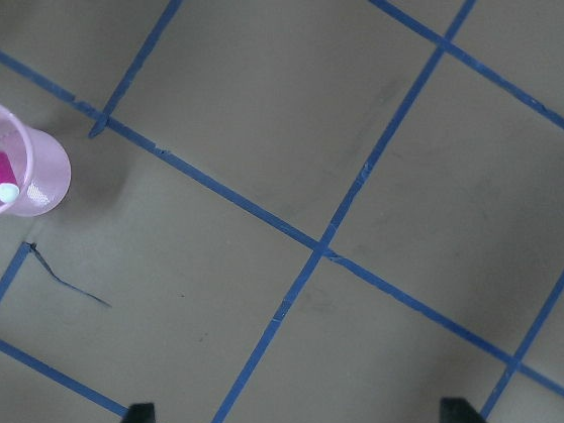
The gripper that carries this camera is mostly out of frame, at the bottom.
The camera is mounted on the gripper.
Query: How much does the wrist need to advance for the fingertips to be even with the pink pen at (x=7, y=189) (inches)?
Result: 7.3 inches
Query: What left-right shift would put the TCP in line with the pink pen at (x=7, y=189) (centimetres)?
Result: Left by 19.3 centimetres
